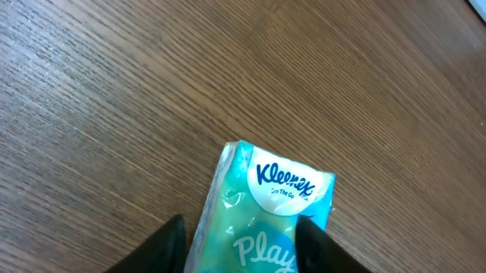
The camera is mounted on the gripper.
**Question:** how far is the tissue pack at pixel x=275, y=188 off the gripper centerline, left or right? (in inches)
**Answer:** 0.5 inches to the right

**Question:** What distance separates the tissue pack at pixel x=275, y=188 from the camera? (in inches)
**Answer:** 3.8 inches

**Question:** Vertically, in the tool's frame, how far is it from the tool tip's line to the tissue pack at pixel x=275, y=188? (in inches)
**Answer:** 0.5 inches up

